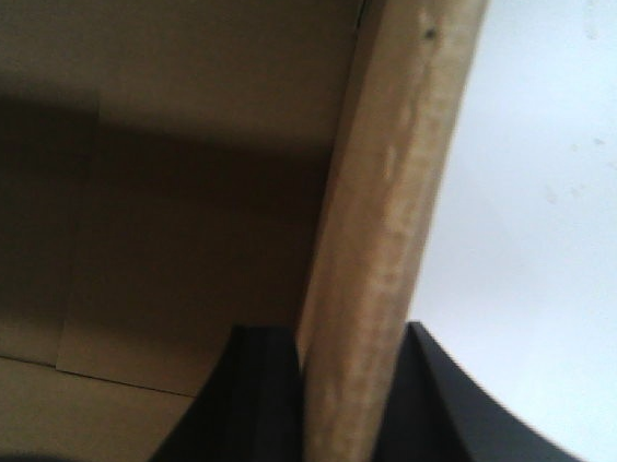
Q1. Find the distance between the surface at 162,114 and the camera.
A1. approximately 32.3 cm

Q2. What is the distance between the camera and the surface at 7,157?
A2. approximately 33.1 cm

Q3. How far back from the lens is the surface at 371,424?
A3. approximately 7.1 cm

